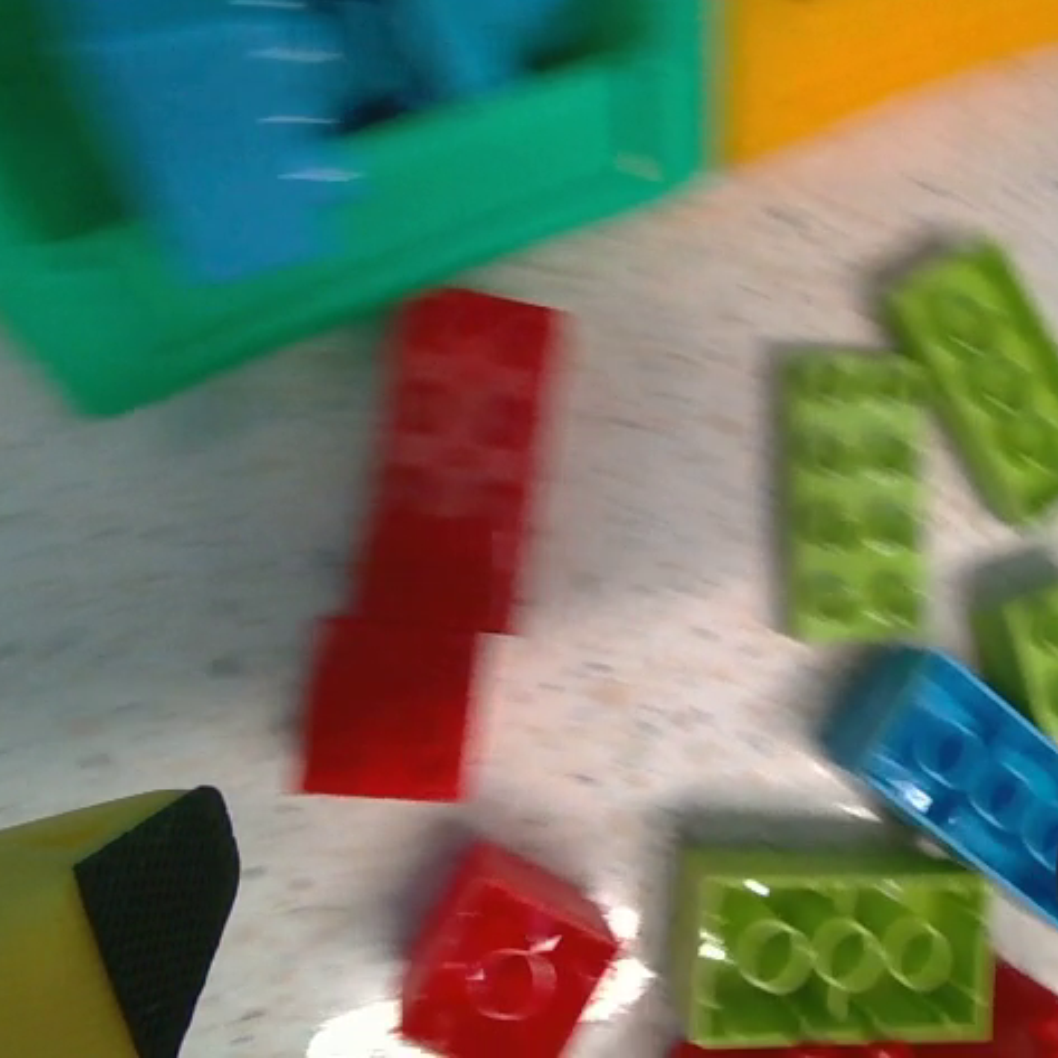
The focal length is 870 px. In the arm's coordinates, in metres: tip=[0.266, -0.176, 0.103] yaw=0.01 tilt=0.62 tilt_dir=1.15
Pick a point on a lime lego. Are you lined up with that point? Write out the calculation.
Lime lego: pixel (833, 945)
Spot straight below the gripper: (526, 719)
Error right in the image ≈ 0.061 m
Error up in the image ≈ -0.045 m
Image right, in the arm's axes = (cos(yaw), sin(yaw)) = (cos(0.01), sin(0.01)) = (1.000, 0.010)
Image up, in the arm's axes = (-sin(yaw), cos(yaw)) = (-0.010, 1.000)
Move = error right × image right + error up × image up = 0.061 × (1.000, 0.010) + (-0.045) × (-0.010, 1.000) = (0.061, -0.044) m
Target = tip + move = (0.266, -0.176) + (0.061, -0.044) = (0.327, -0.220) m
Length of the move = √(0.061² + (-0.044)²) = 0.075 m
Lined up (within 0.02 m)? 0.075 ≥ 0.02, so no
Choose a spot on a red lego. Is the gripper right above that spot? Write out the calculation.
Red lego: pixel (506, 951)
Spot straight below the gripper: (526, 719)
Error right in the image ≈ -0.006 m
Error up in the image ≈ -0.038 m
Image right, in the arm's axes = (cos(yaw), sin(yaw)) = (cos(0.01), sin(0.01)) = (1.000, 0.010)
Image up, in the arm's axes = (-sin(yaw), cos(yaw)) = (-0.010, 1.000)
Move = error right × image right + error up × image up = -0.006 × (1.000, 0.010) + (-0.038) × (-0.010, 1.000) = (-0.006, -0.038) m
Target = tip + move = (0.266, -0.176) + (-0.006, -0.038) = (0.260, -0.214) m
Length of the move = √((-0.006)² + (-0.038)²) = 0.038 m
Lined up (within 0.02 m)? 0.038 ≥ 0.02, so no
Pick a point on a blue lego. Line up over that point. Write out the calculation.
Blue lego: pixel (960, 768)
Spot straight below the gripper: (526, 719)
Error right in the image ≈ 0.090 m
Error up in the image ≈ -0.011 m
Image right, in the arm's axes = (cos(yaw), sin(yaw)) = (cos(0.01), sin(0.01)) = (1.000, 0.010)
Image up, in the arm's axes = (-sin(yaw), cos(yaw)) = (-0.010, 1.000)
Move = error right × image right + error up × image up = 0.090 × (1.000, 0.010) + (-0.011) × (-0.010, 1.000) = (0.090, -0.010) m
Target = tip + move = (0.266, -0.176) + (0.090, -0.010) = (0.356, -0.186) m
Length of the move = √(0.090² + (-0.010)²) = 0.091 m
Already lined up (within 0.02 m)? 0.091 ≥ 0.02, so no
